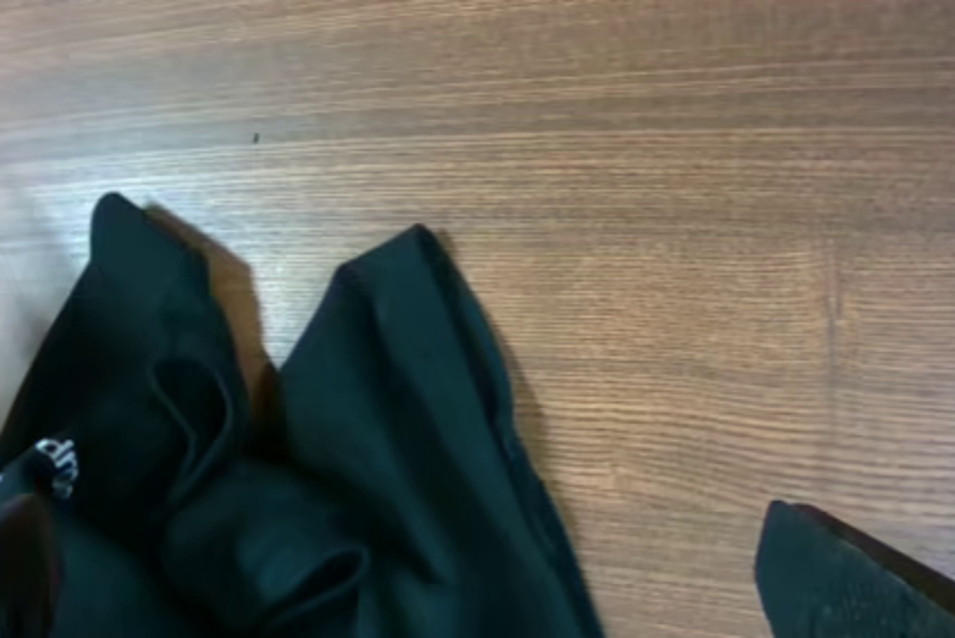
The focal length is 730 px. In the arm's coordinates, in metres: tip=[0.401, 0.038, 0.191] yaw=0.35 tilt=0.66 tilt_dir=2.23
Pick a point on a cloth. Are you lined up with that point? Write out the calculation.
Cloth: at (332, 530)
Spot straight below the gripper: (545, 453)
Gap right in the image ≈ -0.089 m
Gap up in the image ≈ -0.033 m
Image right, in the arm's axes = (cos(yaw), sin(yaw)) = (cos(0.35), sin(0.35)) = (0.939, 0.343)
Image up, in the arm's axes = (-sin(yaw), cos(yaw)) = (-0.343, 0.939)
Move = gap right · image right + gap up · image up = -0.089 · (0.939, 0.343) + (-0.033) · (-0.343, 0.939) = (-0.072, -0.062) m
Target = tip + move = (0.401, 0.038) + (-0.072, -0.062) = (0.329, -0.024) m
Distance to move = √((-0.072)² + (-0.062)²) = 0.095 m
Lined up (within 0.02 m)? 0.095 ≥ 0.02, so no
